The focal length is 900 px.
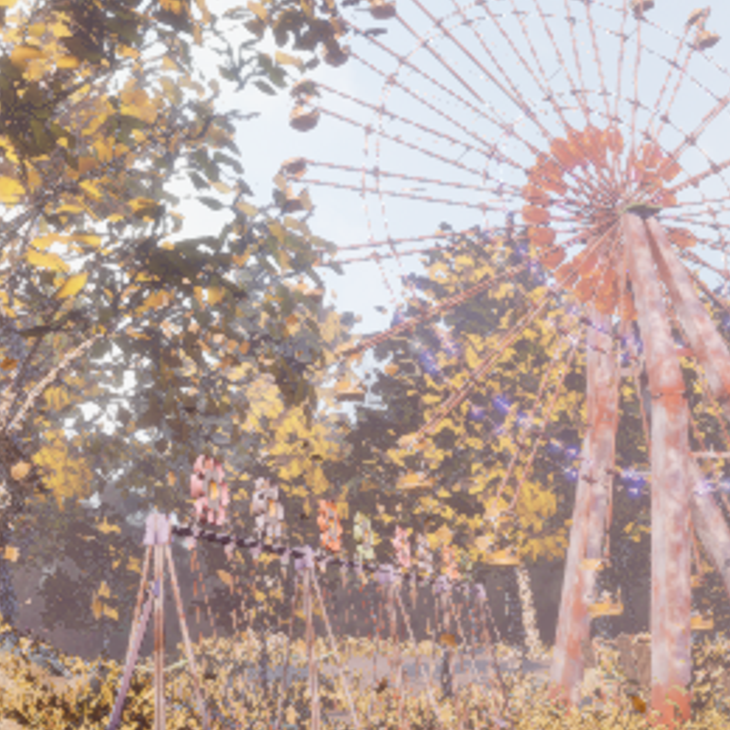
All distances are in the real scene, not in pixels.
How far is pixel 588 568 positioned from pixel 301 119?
28.1 metres

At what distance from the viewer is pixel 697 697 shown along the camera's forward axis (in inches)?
1811

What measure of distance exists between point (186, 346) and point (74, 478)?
23191mm

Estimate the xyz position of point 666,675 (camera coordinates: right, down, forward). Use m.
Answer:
(12.76, 13.00, 43.25)

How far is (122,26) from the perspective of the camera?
899 inches

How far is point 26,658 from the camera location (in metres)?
26.0

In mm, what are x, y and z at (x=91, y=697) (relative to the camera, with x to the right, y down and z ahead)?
(-7124, 8259, 23677)

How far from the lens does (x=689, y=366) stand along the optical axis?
3137 inches

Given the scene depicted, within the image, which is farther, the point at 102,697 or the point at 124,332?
the point at 124,332

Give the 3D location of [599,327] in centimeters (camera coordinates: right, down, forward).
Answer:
(1280, -259, 5235)

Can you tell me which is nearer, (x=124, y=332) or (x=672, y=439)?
(x=124, y=332)

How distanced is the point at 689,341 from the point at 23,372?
39.8 meters

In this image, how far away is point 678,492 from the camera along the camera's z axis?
47145mm

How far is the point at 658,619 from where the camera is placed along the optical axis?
147 ft

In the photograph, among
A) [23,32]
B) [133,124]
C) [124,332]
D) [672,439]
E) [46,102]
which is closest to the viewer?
[23,32]

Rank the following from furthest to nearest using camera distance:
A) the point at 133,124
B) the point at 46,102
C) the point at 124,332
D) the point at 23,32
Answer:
the point at 124,332 → the point at 133,124 → the point at 46,102 → the point at 23,32

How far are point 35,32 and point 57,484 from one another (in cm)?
3807

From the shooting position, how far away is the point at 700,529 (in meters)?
56.7

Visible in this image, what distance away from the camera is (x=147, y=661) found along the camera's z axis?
7821 centimetres

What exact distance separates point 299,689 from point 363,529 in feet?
145

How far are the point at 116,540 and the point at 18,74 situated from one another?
48.6 m

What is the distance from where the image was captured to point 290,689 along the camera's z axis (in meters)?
61.7
